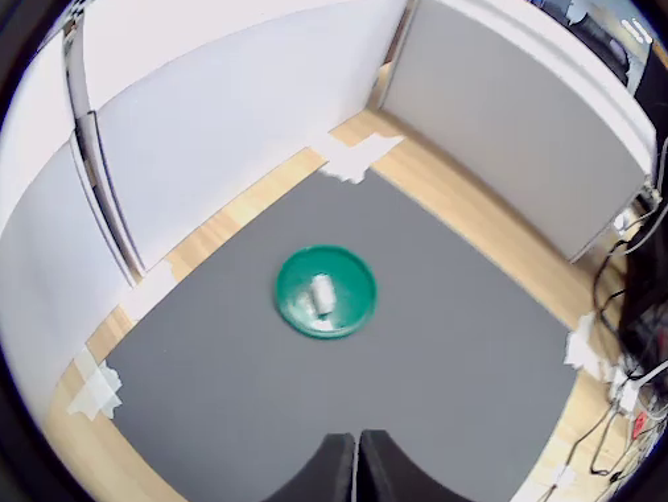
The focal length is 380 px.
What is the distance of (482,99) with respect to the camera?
1.157ft

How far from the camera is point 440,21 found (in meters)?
0.31

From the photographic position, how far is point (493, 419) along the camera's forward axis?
277mm

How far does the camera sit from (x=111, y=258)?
233 mm

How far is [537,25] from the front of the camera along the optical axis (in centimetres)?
26.1

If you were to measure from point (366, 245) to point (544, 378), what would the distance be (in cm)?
24.1

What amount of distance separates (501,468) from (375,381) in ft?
0.54

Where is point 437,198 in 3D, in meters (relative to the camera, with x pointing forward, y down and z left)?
(0.402, -0.057, -0.114)

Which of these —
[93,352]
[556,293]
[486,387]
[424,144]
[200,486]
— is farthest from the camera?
[424,144]

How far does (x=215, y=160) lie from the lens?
0.28 meters

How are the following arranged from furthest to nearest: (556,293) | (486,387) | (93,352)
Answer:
(556,293)
(486,387)
(93,352)

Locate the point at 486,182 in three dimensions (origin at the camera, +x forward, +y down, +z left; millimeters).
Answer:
(429, -84, -189)

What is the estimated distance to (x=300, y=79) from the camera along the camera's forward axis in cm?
29.8

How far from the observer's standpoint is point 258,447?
239mm

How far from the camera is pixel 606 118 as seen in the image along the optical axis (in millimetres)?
242

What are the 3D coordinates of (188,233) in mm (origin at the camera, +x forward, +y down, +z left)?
(322, -15, 136)

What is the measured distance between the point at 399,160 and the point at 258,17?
26.7 centimetres

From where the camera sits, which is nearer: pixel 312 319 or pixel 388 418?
pixel 388 418

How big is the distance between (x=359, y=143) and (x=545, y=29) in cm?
28.7

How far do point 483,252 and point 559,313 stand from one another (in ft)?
0.41

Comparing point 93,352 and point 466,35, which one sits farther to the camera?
point 466,35

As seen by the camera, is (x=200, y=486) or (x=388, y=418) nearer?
(x=200, y=486)

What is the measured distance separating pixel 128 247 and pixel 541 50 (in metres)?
0.43
